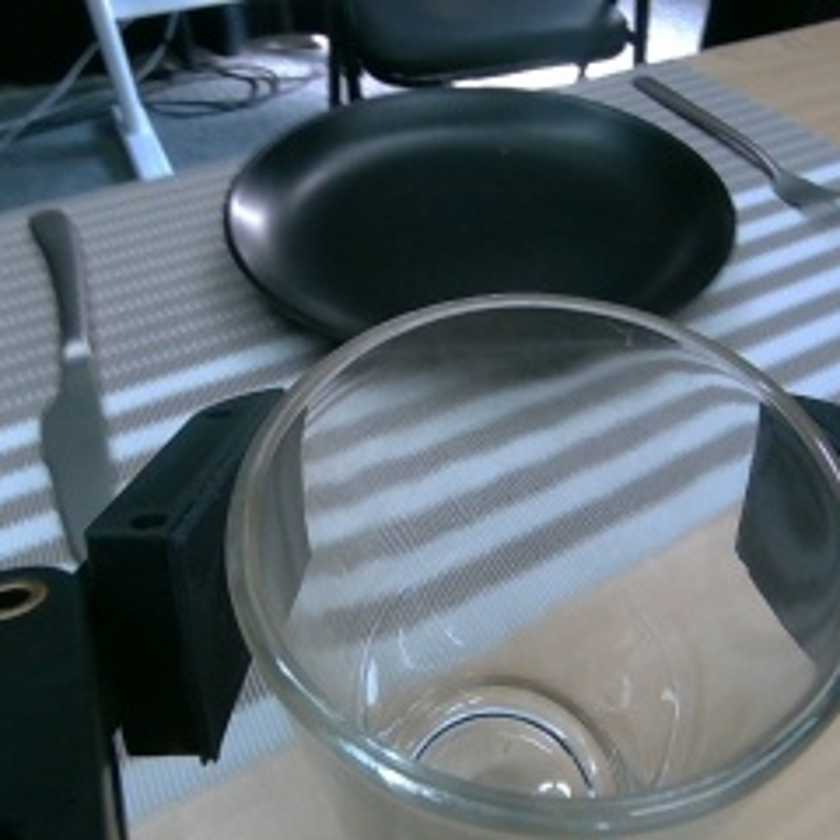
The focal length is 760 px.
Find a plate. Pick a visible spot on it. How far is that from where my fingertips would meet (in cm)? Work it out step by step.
Where the fingertips would meet: at (524, 463), depth: about 11.2 cm
Plate: at (446, 194), depth: about 34.9 cm
Forward = object depth - fingertip depth = 34.9 - 11.2 = 23.7 cm
Right of the fingertips: about -1.3 cm
Down from the fingertips: about -11.0 cm
Total distance = sqrt(forward^2 + right^2 + down^2) = sqrt(23.7^2 + (-1.3)^2 + (-11.0)^2) = 26.2 cm
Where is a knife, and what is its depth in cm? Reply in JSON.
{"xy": [75, 428], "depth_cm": 25.9}
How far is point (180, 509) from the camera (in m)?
0.073
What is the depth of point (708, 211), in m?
0.315
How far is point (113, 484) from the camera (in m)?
0.243
